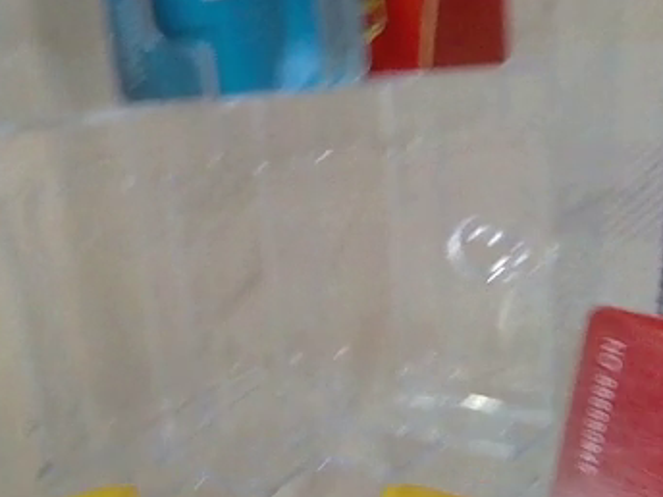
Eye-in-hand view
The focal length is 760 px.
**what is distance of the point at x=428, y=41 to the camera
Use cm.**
roughly 17.3 centimeters

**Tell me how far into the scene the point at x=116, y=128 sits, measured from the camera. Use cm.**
roughly 20.8 centimeters

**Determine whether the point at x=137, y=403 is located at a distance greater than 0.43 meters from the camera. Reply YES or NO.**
NO

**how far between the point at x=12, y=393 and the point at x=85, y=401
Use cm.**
roughly 2.4 centimeters

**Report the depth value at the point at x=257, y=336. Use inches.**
roughly 10.4 inches

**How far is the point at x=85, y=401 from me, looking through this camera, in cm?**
roughly 21.0 centimeters

